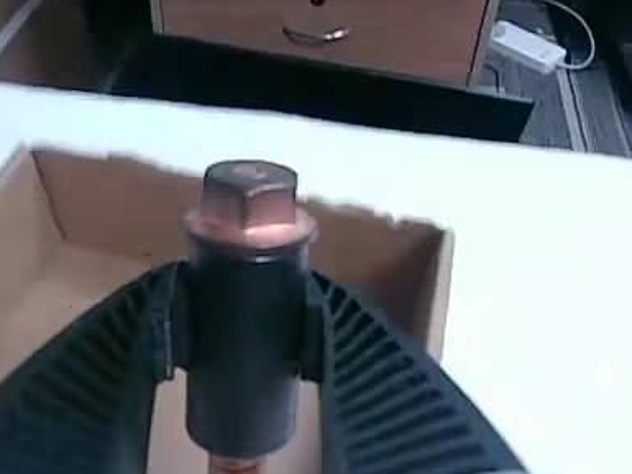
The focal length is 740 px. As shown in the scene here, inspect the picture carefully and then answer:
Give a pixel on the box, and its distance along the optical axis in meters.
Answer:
[43,278], 0.267 meters

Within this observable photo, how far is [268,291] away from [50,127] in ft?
0.825

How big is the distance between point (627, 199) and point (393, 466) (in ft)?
0.867

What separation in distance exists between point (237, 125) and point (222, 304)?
0.761 feet

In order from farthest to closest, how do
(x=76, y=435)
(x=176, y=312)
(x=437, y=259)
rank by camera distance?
(x=437, y=259)
(x=176, y=312)
(x=76, y=435)

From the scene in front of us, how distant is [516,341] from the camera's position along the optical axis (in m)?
0.271

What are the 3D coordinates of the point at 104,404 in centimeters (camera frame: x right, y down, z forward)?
(-2.7, 2.1, 9.5)

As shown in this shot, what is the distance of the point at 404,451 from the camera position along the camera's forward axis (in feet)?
0.296

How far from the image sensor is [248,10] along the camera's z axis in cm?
92.1

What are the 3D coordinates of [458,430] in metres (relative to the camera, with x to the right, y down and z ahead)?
(0.017, 0.023, 0.094)

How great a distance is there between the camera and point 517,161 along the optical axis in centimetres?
33.1

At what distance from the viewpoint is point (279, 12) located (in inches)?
36.37

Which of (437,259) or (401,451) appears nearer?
(401,451)

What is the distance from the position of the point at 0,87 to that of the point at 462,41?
2.348 feet

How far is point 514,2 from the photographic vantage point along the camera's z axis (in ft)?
4.627

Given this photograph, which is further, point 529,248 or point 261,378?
point 529,248

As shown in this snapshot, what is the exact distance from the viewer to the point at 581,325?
27.8 centimetres

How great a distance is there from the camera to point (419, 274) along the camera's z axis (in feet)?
0.824
